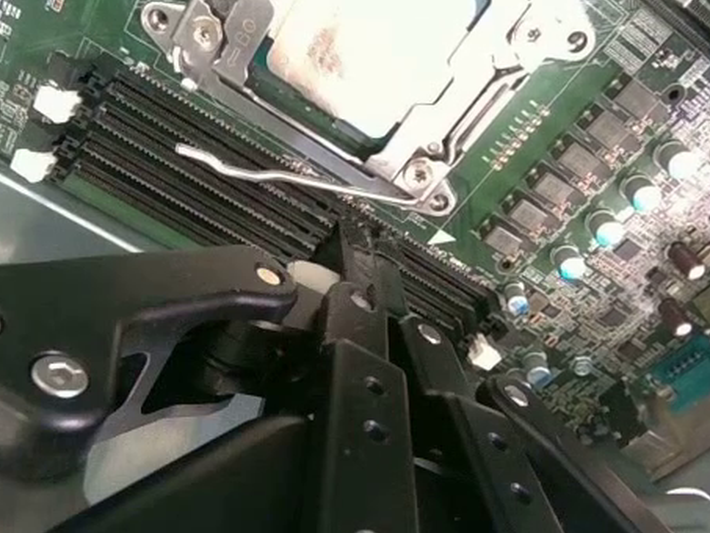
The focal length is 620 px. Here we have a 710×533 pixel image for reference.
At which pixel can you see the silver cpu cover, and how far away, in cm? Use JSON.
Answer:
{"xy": [246, 29], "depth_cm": 15.8}

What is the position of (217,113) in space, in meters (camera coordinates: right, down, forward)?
(-0.039, -0.043, 0.177)

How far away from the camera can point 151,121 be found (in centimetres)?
17.6

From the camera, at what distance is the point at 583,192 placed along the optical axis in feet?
0.619

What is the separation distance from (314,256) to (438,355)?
5.1 cm

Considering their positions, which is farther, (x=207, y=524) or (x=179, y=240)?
(x=179, y=240)

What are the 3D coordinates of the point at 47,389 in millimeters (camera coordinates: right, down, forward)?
(-33, 13, 64)

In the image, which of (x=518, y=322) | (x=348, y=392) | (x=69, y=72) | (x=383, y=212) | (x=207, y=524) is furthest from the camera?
(x=518, y=322)

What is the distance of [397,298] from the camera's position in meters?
0.136

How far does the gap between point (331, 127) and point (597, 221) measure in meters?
0.083

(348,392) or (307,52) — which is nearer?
(348,392)

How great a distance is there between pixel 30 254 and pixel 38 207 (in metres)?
0.018

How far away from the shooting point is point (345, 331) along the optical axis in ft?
0.355

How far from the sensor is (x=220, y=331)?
0.338ft

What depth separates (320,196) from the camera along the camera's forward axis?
186 millimetres

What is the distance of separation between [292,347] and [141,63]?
10.3 cm

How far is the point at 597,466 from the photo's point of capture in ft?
0.352

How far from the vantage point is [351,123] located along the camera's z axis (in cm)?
17.1
